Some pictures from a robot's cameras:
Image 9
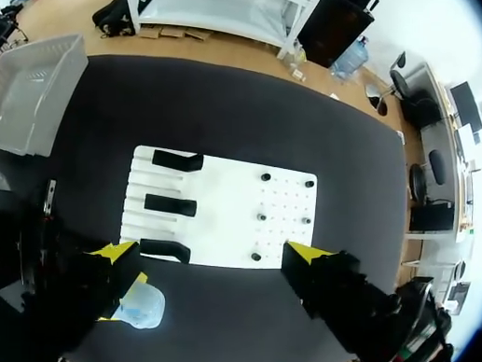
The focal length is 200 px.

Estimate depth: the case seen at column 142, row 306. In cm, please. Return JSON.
{"answer_cm": 8.8}
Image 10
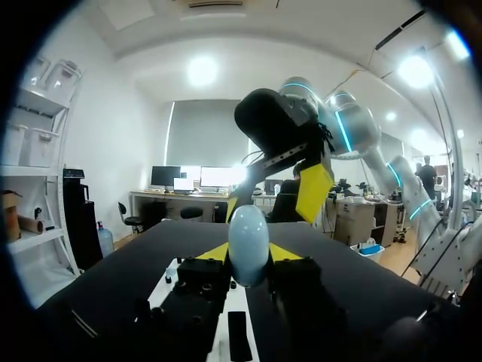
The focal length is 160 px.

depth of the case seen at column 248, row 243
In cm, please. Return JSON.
{"answer_cm": 8.6}
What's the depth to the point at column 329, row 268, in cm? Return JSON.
{"answer_cm": 29.0}
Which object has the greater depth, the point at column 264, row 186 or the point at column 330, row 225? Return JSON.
{"answer": "point at column 264, row 186"}
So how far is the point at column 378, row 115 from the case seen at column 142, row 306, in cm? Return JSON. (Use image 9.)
{"answer_cm": 211.9}
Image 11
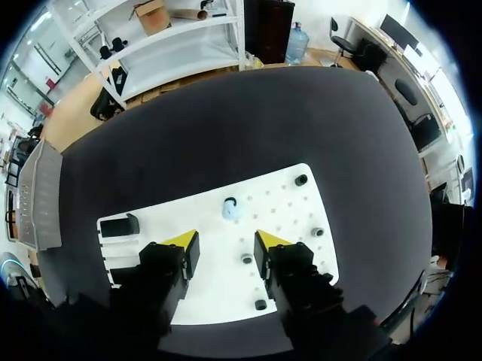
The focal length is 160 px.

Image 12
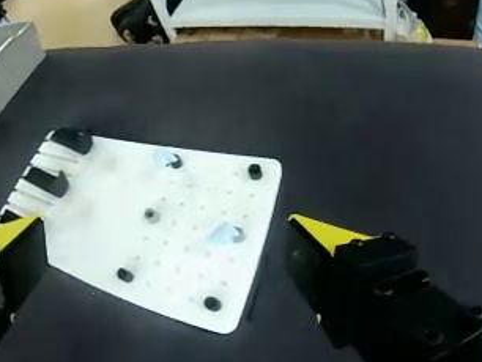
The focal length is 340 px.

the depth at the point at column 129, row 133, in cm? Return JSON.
{"answer_cm": 36.5}
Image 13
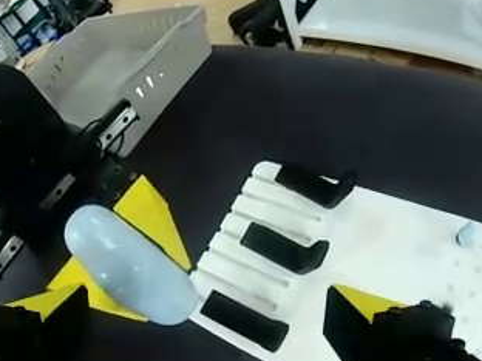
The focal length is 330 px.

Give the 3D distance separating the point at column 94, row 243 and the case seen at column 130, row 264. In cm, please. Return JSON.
{"answer_cm": 1.4}
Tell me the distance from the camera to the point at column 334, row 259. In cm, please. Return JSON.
{"answer_cm": 23.9}
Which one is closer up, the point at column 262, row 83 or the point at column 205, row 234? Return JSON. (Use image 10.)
{"answer": "point at column 205, row 234"}
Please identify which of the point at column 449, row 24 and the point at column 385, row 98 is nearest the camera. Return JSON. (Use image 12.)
{"answer": "point at column 385, row 98"}
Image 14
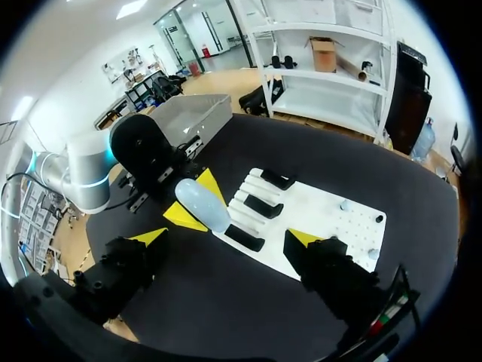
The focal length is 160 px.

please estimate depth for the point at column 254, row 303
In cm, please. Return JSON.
{"answer_cm": 18.4}
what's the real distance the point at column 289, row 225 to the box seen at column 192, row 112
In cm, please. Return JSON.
{"answer_cm": 56.8}
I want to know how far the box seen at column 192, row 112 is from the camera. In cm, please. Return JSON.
{"answer_cm": 61.2}
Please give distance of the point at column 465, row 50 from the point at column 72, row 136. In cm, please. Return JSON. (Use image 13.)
{"answer_cm": 150.2}
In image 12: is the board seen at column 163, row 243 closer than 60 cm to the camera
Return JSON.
{"answer": true}
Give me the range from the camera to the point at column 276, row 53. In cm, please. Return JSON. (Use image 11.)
{"answer_cm": 110.3}
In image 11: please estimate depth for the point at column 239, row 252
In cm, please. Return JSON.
{"answer_cm": 15.1}
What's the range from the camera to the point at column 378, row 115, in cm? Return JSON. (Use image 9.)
{"answer_cm": 150.5}
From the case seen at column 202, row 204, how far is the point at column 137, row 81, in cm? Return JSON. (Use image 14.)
{"answer_cm": 454.2}
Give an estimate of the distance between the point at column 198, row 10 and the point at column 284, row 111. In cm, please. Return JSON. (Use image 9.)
{"answer_cm": 137.3}
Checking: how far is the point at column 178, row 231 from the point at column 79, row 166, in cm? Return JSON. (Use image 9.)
{"answer_cm": 19.1}
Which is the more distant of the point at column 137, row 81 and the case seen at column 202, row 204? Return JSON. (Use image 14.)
{"answer": "point at column 137, row 81"}
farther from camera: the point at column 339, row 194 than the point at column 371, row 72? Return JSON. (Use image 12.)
{"answer": false}
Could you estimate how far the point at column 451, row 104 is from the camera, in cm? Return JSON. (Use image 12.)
{"answer_cm": 30.1}
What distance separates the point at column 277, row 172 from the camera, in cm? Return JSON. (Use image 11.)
{"answer_cm": 17.3}
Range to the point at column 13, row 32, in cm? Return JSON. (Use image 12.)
{"answer_cm": 48.9}
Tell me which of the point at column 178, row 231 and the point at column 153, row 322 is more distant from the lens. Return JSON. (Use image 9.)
{"answer": "point at column 178, row 231"}
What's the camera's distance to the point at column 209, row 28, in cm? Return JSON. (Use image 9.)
{"answer_cm": 106.7}
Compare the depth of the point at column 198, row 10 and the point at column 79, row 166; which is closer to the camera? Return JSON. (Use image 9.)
{"answer": "point at column 79, row 166"}
